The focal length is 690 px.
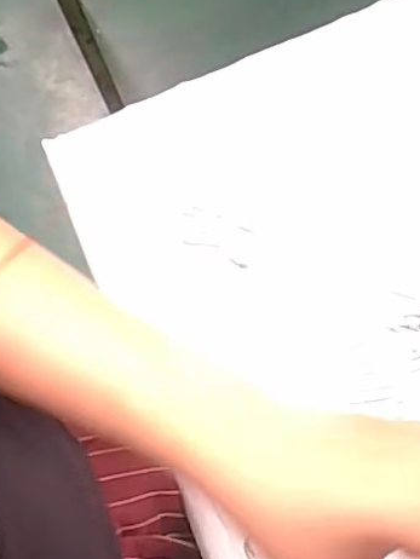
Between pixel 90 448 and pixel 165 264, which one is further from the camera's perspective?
pixel 165 264

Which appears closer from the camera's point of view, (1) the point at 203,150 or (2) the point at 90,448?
(2) the point at 90,448

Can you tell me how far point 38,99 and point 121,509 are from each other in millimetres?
1406

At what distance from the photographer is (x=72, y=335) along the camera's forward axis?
27.2 cm

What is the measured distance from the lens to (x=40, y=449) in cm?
29.7

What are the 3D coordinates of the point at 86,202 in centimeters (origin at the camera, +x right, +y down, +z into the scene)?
(-7.8, -4.9, 45.1)

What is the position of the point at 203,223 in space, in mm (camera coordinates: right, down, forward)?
(-3, -35, 435)

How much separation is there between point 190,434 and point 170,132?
0.26 m

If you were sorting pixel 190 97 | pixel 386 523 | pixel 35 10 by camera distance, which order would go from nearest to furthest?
pixel 386 523 < pixel 190 97 < pixel 35 10

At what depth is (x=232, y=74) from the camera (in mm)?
481

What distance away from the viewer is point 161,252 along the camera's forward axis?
43.2 centimetres

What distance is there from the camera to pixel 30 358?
268mm

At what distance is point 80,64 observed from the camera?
1570 mm

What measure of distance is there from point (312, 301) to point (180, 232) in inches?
3.71

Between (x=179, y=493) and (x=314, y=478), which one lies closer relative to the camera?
(x=314, y=478)

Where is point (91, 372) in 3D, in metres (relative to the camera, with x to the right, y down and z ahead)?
(-0.044, 0.035, 0.265)

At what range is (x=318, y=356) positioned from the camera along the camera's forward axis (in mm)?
394

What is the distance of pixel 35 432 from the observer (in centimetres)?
30.3

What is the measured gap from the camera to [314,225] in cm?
42.2

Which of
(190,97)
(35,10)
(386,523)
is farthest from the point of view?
(35,10)

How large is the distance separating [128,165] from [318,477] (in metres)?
0.28

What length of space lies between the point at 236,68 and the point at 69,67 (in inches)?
46.60

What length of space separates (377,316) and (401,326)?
0.01 metres
